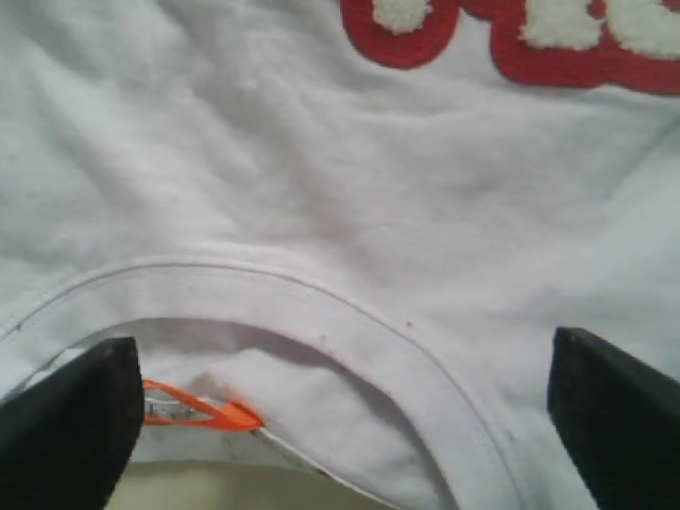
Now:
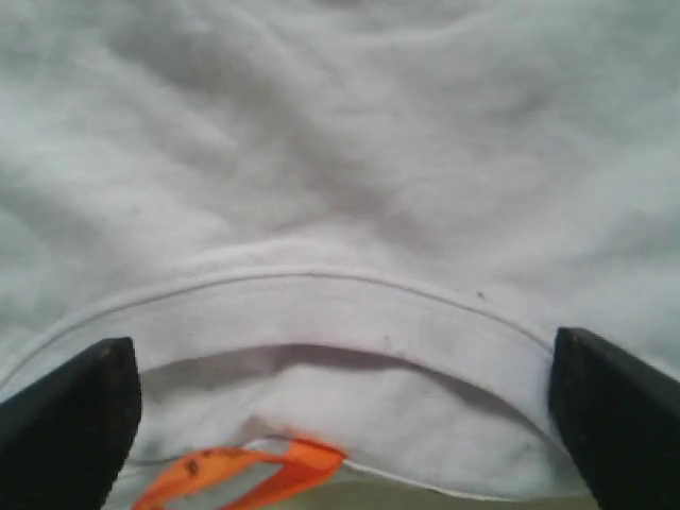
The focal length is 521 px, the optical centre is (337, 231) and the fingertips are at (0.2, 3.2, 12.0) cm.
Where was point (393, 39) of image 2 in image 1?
[387, 119]
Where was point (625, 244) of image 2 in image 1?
[537, 311]
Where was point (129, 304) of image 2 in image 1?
[148, 265]
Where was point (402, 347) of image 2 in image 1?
[334, 348]
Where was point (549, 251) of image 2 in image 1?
[474, 303]
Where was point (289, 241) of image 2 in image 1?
[276, 249]
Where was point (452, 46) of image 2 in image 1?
[428, 132]
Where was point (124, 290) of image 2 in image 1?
[149, 254]
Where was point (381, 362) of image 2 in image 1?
[316, 361]
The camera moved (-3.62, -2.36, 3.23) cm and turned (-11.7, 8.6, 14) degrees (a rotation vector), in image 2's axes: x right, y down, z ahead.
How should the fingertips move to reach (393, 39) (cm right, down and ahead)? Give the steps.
Match in image 1: (387, 119)
Lens distortion: small
Corrected for the turn = (387, 119) rotated by (11.7, -8.6, -14) degrees = (266, 2)
Disparity in x = 266 - 393 = -127 px
Pixels from centre = 266 - 337 = -71 px
Depth = (focal length · move right - pixels from centre · move ahead) / disparity = (521 · (-3.62) - (-71) · 3.23) / (-127) = (-1886.02 - (-229.33)) / (-127) = -1656.69 / (-127) = 13.0 cm
Right of the camera = (x - centre x) · depth / focal length = (393 - 337) · 13.0 / 521 = 1.4 cm
Down from the camera = (y - centre y) · depth / focal length = (39 - 231) · 13.0 / 521 = -4.8 cm
From the fingertips = (right, down, depth) - fingertips = (1.4, -4.8, 13.0) - (0.2, 3.2, 12.0) = (1.2, -8.0, 1.0) cm
Between the fingers? no
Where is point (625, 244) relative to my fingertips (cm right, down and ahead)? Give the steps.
Match in image 1: (537, 311)
Lens distortion: small
Corrected for the turn = (537, 311) rotated by (11.7, -8.6, -14) degrees = (452, 165)
Disparity in x = 452 - 625 = -173 px
Pixels from centre = 452 - 337 = 115 px
Depth = (focal length · move right - pixels from centre · move ahead) / disparity = (521 · (-3.62) - 115 · 3.23) / (-173) = (-1886.02 - 371.45) / (-173) = -2257.47 / (-173) = 13.0 cm
Right of the camera = (x - centre x) · depth / focal length = (625 - 337) · 13.0 / 521 = 7.2 cm
Down from the camera = (y - centre y) · depth / focal length = (244 - 231) · 13.0 / 521 = 0.3 cm
From the fingertips = (right, down, depth) - fingertips = (7.2, 0.3, 13.0) - (0.2, 3.2, 12.0) = (7.0, -2.9, 1.0) cm
Between the fingers? no
